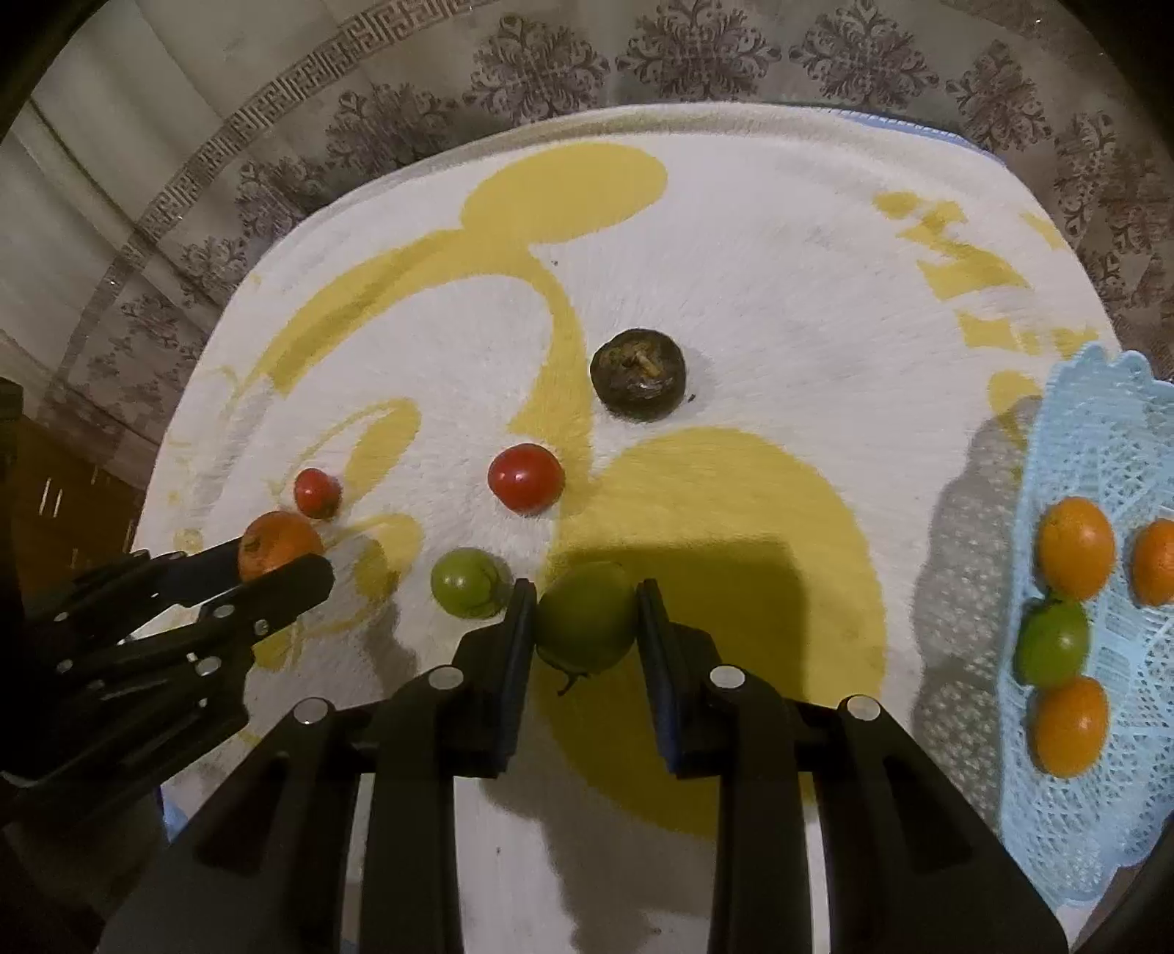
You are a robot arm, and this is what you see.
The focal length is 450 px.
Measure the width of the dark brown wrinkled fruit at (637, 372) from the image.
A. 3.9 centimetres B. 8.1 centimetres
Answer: A
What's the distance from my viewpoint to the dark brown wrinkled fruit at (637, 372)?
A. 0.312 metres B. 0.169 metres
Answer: B
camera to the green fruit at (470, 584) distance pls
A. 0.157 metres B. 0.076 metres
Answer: A
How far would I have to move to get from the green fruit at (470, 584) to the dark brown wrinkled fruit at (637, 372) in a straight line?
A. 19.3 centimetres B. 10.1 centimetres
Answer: B
